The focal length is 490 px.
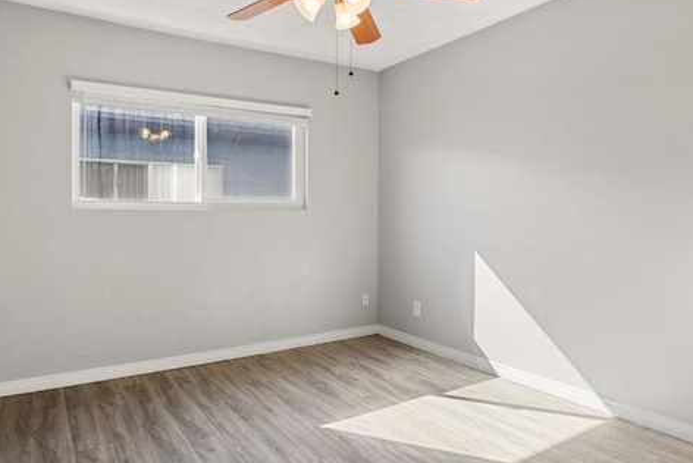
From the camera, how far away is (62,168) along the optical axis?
3.28 meters

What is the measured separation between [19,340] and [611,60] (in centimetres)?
401

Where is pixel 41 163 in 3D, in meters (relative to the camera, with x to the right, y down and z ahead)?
(-1.99, -0.44, 3.21)

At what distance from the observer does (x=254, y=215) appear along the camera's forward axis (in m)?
4.04

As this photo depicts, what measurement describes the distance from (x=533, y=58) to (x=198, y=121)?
248 cm

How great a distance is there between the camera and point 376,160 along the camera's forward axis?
4.65m

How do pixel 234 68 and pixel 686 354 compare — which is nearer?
pixel 686 354

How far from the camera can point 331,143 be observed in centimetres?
440

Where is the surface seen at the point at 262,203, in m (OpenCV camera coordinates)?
(-0.71, -0.24, 4.13)

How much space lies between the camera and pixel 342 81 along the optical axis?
4452 millimetres

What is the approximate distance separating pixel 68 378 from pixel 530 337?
3.11m

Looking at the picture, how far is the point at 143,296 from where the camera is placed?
358 cm

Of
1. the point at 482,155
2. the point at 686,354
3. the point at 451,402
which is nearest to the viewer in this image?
the point at 686,354

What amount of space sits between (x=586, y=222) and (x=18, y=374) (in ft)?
12.1

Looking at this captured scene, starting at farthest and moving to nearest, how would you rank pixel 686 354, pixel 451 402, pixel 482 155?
1. pixel 482 155
2. pixel 451 402
3. pixel 686 354

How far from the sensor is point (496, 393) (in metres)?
3.22

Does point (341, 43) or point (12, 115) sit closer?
point (12, 115)

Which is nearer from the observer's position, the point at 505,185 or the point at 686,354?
the point at 686,354

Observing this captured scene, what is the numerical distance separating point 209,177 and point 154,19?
1176 millimetres

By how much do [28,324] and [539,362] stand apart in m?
3.34

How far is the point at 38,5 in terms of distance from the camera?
3.14m

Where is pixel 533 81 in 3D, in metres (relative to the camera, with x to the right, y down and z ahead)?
(1.24, -1.00, 3.25)

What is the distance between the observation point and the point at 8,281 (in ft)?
10.3
